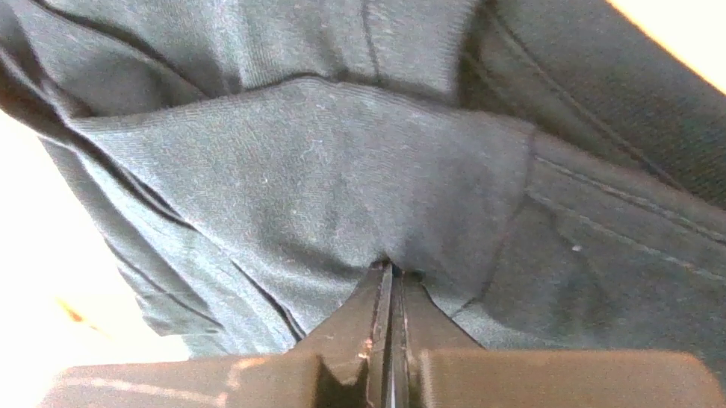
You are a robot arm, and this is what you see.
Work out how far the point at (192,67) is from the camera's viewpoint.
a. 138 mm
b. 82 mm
a.
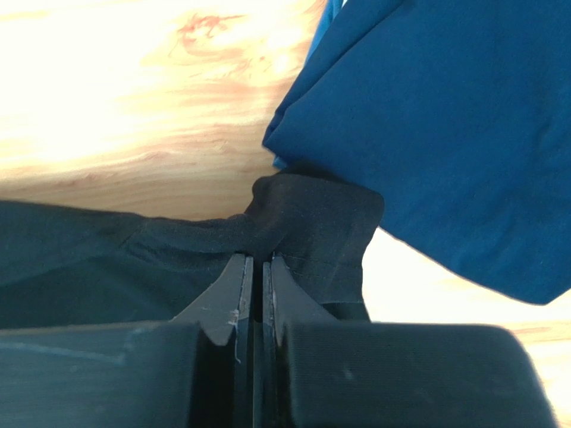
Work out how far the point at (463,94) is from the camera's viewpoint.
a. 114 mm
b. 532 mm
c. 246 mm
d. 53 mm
c.
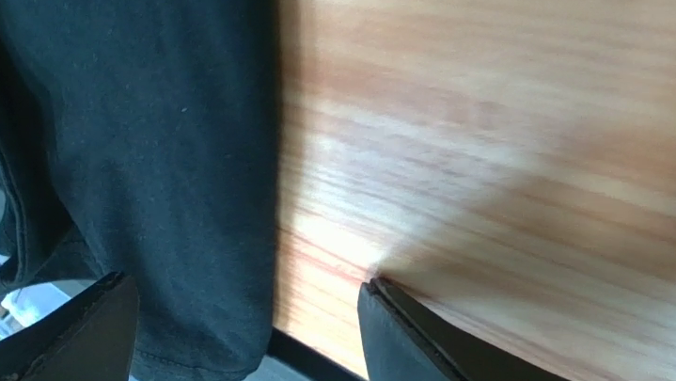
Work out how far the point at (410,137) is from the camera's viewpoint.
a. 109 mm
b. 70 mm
a.
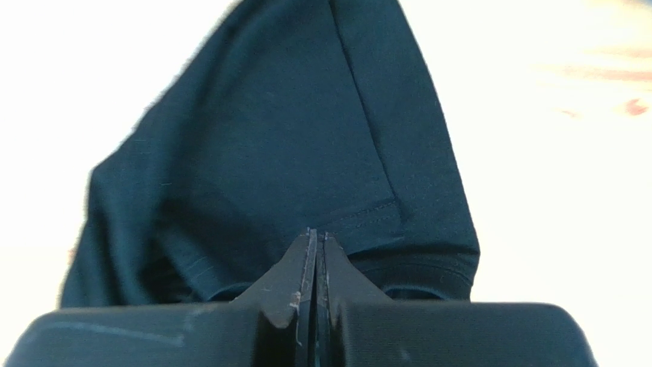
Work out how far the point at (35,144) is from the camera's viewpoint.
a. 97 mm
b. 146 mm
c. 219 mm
c.
